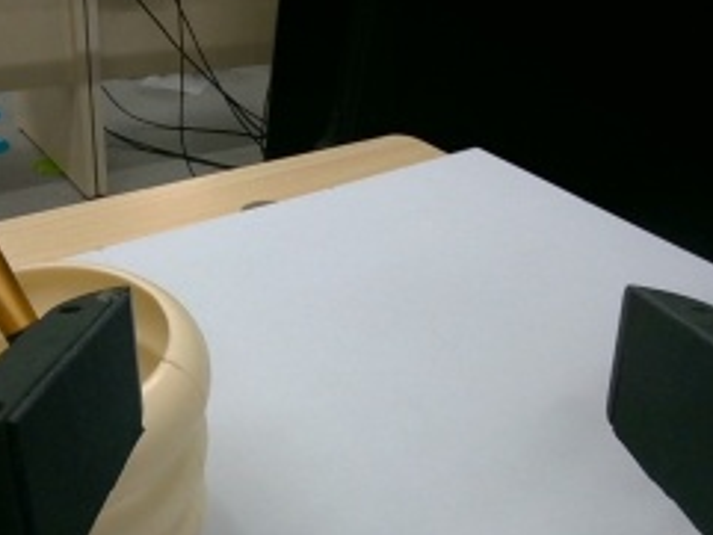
Q: If I'm looking through this camera, how far away is the point at (66, 125)? A rough figure will do.
A: Estimated at 1508 millimetres.
Q: Depth to the point at (202, 243), please. A rough figure will do.
A: 526 millimetres, roughly.
Q: Depth to the point at (288, 412), please. A rough figure will do.
A: That's 346 millimetres.
Q: The point at (297, 335) and the point at (288, 412): distance? A rough figure will do.
A: Roughly 66 millimetres in a straight line.
Q: How far does the camera sit from the point at (297, 335)? A rough figure will do.
A: That's 401 millimetres.
Q: Quick one: depth of the point at (371, 379)? A rough figure will do.
A: Around 358 millimetres.
